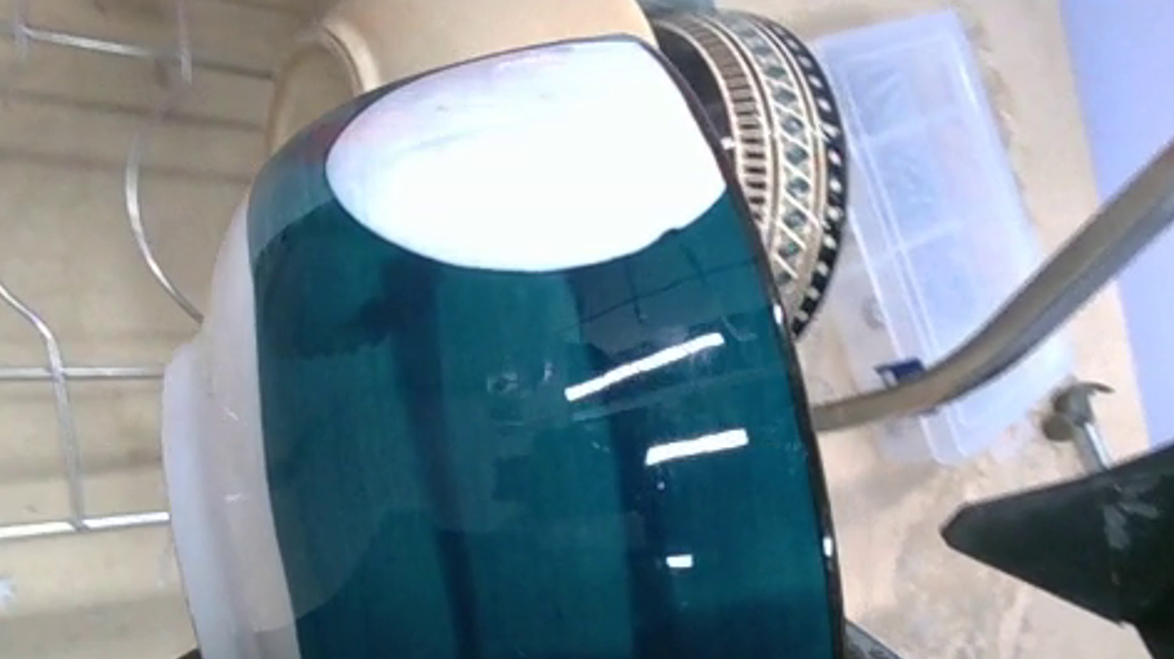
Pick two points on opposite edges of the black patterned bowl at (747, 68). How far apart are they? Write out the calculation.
Actual size: about 7.6 cm
Opposite edges: (718, 10), (835, 258)
Apparent size = sqrt((835 - 718)^2 + (258 - 10)^2) = 274 px
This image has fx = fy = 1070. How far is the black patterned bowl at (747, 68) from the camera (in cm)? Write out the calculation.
Depth = focal length * actual size / apparent size = 1070 * 7.6 / 274 = 29.7 cm
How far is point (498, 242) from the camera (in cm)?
9.9
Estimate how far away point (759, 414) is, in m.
0.098
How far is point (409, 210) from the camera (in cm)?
10.2
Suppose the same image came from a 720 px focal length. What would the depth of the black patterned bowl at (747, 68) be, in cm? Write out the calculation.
Depth = focal length * actual size / apparent size = 720 * 7.6 / 274 = 20.0 cm
